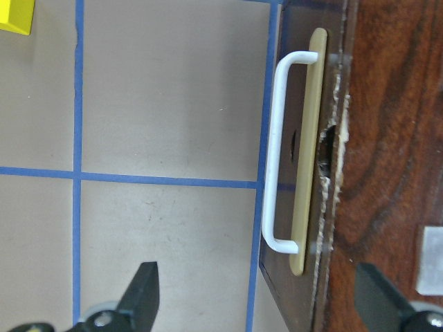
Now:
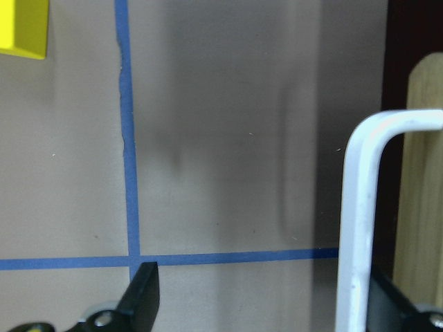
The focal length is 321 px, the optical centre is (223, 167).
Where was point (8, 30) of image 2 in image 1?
[5, 12]
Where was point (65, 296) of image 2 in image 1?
[27, 196]
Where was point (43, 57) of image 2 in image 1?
[28, 34]
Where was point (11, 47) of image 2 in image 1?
[6, 23]
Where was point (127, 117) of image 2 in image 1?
[78, 75]
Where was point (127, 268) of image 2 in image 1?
[72, 180]
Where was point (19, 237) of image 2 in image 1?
[0, 151]
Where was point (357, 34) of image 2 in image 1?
[235, 33]
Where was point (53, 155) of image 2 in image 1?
[28, 97]
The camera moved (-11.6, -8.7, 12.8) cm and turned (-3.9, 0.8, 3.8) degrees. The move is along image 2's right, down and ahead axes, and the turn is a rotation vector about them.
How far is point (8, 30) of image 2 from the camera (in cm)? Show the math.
Same point in image 1: (5, 12)
Lens distortion: small
With the camera's turn undone = (5, 12) rotated by (3.9, -0.8, -3.8) degrees = (-20, -2)
Shift in y = -2 - 30 = -32 px
Pixels from centre = -2 - 167 = -169 px
Depth = (focal length × move down - pixels from centre × move ahead) / shift = (321 × (-8.7) - (-169) × 12.8) / (-32) = (-2792.7 - (-2163.2)) / (-32) = -629.5 / (-32) = 19.7 cm
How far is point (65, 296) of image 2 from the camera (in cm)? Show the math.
Same point in image 1: (27, 196)
Lens distortion: small
With the camera's turn undone = (27, 196) rotated by (3.9, -0.8, -3.8) degrees = (23, 187)
Shift in y = 187 - 296 = -109 px
Pixels from centre = 187 - 167 = 20 px
Depth = (focal length × move down - pixels from centre × move ahead) / shift = (321 × (-8.7) - 20 × 12.8) / (-109) = (-2792.7 - 256) / (-109) = -3048.7 / (-109) = 28.0 cm
